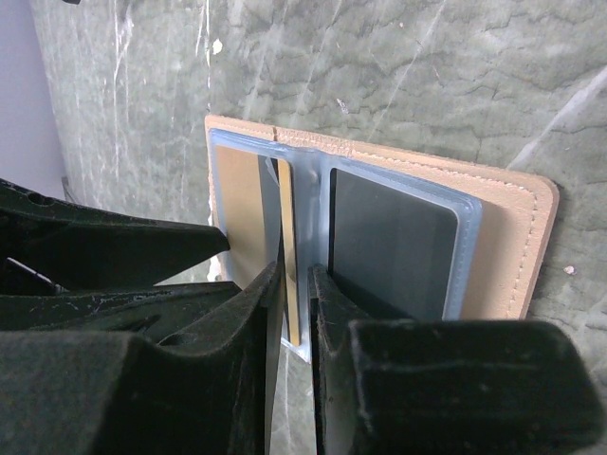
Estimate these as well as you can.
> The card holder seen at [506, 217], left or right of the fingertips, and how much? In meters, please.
right: 0.049 meters
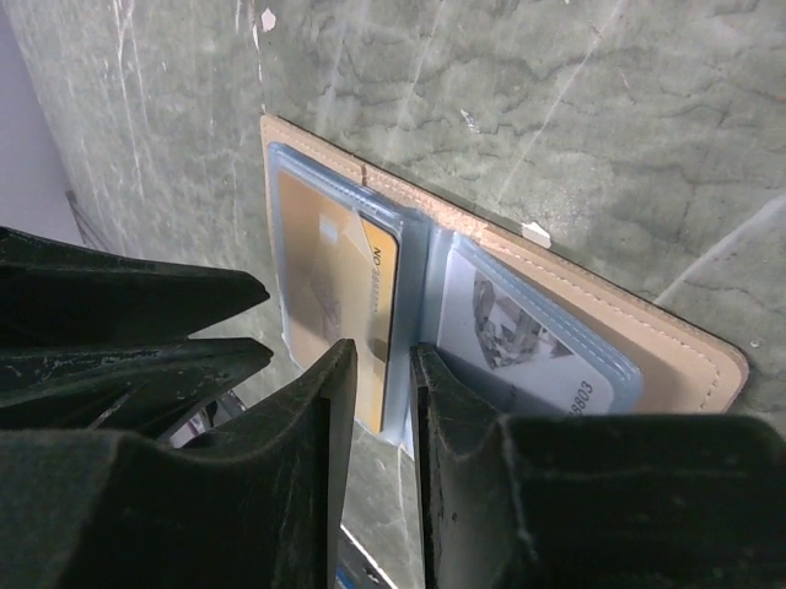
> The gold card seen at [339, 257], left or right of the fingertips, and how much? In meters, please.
left: 0.016 meters
